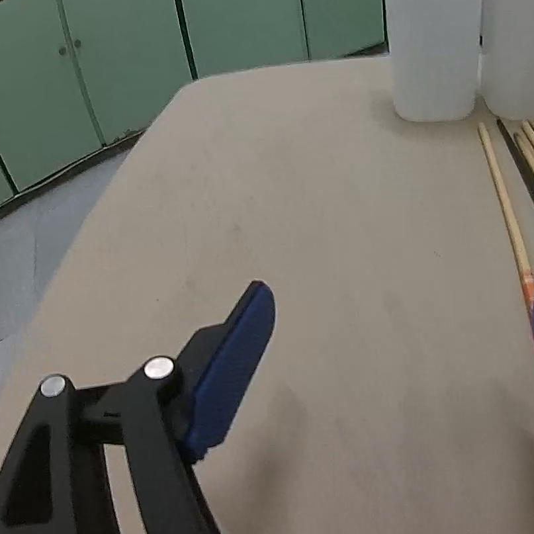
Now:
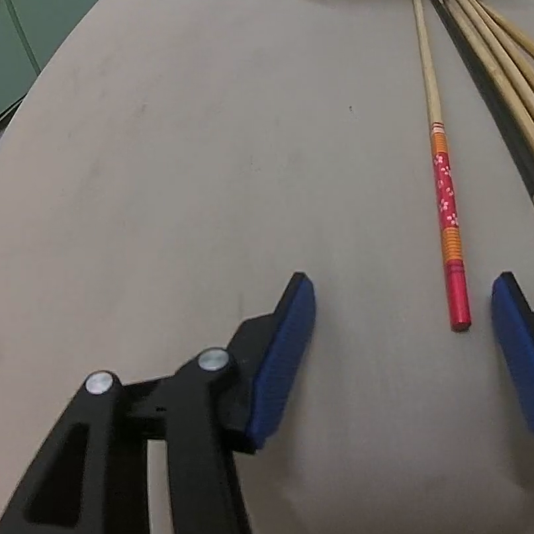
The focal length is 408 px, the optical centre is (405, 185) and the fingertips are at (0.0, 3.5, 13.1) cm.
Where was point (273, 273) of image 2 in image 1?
[376, 403]
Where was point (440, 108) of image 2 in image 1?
[526, 255]
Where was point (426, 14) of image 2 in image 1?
[498, 152]
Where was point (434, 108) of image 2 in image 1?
[521, 255]
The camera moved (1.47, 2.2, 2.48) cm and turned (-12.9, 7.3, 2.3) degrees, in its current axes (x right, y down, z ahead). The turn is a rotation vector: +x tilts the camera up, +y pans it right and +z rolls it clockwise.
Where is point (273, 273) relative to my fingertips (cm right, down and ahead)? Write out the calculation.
In image 1: (376, 403)
Lens distortion: too large to triangulate
Depth by eye ≈ 12.8 cm
Right of the camera ≈ -4.4 cm
Down from the camera ≈ 2.9 cm
Offset = (right, down, depth) − fingertips = (-4.4, 2.9, 12.8) − (0.0, 3.5, 13.1) = (-4.4, -0.6, -0.3) cm
Between the fingers? maybe
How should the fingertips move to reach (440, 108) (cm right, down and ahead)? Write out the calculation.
In image 1: (526, 255)
Lens distortion: too large to triangulate
Depth by eye ≈ 18.2 cm
Right of the camera = (x − centre x) × depth ÷ focal length = (440 − 405) × 18.2 ÷ 408 = 1.6 cm
Down from the camera = (y − centre y) × depth ÷ focal length = (108 − 185) × 18.2 ÷ 408 = -3.4 cm
Offset = (right, down, depth) − fingertips = (1.6, -3.4, 18.2) − (0.0, 3.5, 13.1) = (1.6, -6.9, 5.1) cm
Between the fingers? no
